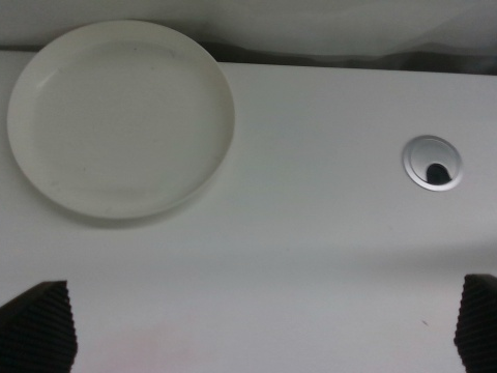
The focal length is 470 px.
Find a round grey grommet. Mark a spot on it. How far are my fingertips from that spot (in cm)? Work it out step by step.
Where the fingertips would meet: at (271, 315), depth ≈ 11.9 cm
Round grey grommet: at (432, 159), depth ≈ 42.8 cm
Ahead = object depth - fingertip depth = 42.8 - 11.9 = 30.9 cm
Right of the fingertips ≈ 16.6 cm
Down from the fingertips ≈ -5.9 cm
Distance = √(ahead² + right² + down²) = √(30.9² + 16.6² + (-5.9)²) = 35.6 cm
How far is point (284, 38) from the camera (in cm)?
46.1
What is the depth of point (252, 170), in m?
0.403
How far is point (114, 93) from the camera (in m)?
0.414
